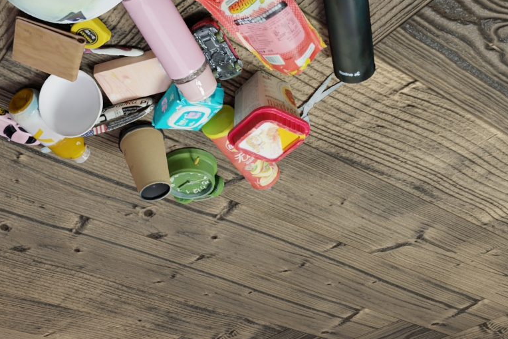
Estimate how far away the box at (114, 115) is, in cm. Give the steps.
Edges: (82, 134), (153, 107)
Physical span across the line of sight: about 14.0 cm
Span in the image = sqrt((153 - 82)^2 + (134 - 107)^2) = 76 px
Focal length: about 610 px
Distance = focal length * physical span / span in the image = 610 * 14.0 / 76 = 112.4 cm
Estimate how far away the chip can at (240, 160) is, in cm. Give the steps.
Edges: (213, 116), (275, 183)
Physical span across the line of sight: about 17.7 cm
Span in the image = sqrt((275 - 213)^2 + (183 - 116)^2) = 91 px
Distance = focal length * physical span / span in the image = 610 * 17.7 / 91 = 118.6 cm
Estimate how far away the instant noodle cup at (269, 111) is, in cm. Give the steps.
Edges: (234, 97), (309, 132)
Physical span across the line of sight: about 14.4 cm
Span in the image = sqrt((309 - 234)^2 + (132 - 97)^2) = 83 px
Distance = focal length * physical span / span in the image = 610 * 14.4 / 83 = 105.8 cm
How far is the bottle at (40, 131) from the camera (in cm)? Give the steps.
Edges: (15, 94), (82, 162)
Physical span across the line of sight: about 17.8 cm
Span in the image = sqrt((82 - 15)^2 + (162 - 94)^2) = 95 px
Distance = focal length * physical span / span in the image = 610 * 17.8 / 95 = 114.3 cm
